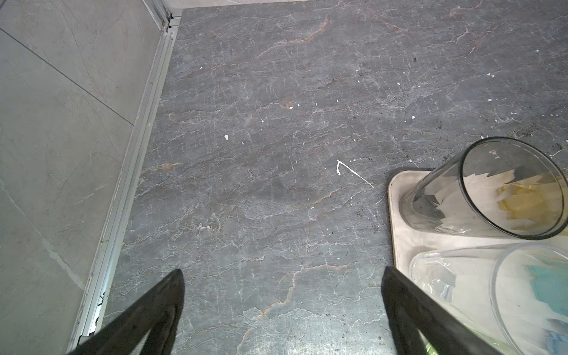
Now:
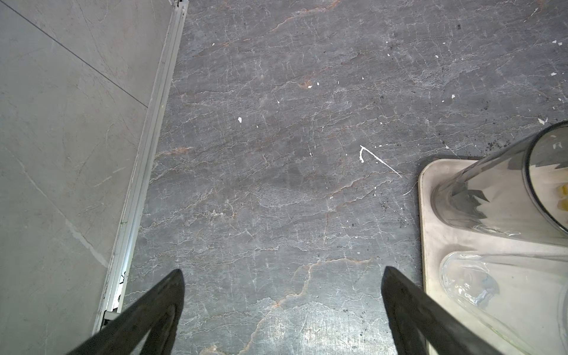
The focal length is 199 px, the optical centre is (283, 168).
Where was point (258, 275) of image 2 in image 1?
[244, 286]
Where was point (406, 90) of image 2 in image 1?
[374, 112]
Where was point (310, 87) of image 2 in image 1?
[291, 108]
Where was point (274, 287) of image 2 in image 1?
[259, 296]
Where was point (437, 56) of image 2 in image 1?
[398, 83]
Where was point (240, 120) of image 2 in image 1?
[226, 137]
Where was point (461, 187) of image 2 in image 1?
[420, 193]
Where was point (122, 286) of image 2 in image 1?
[101, 307]
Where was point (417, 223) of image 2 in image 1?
[388, 228]
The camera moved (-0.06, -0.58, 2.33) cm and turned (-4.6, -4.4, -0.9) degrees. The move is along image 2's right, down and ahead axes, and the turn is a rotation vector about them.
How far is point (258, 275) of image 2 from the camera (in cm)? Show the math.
Same point in image 1: (244, 286)
Lens distortion: small, but non-square pixels can throw off triangulation
Depth ~ 27.7 cm
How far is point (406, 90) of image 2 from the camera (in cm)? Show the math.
Same point in image 1: (374, 112)
Lens distortion: small
Corrected for the turn = (374, 112) rotated by (4.6, 4.4, 0.9) degrees = (397, 93)
Disparity in x = 397 - 406 = -9 px, too small to triangulate
Depth ~ 31.1 cm
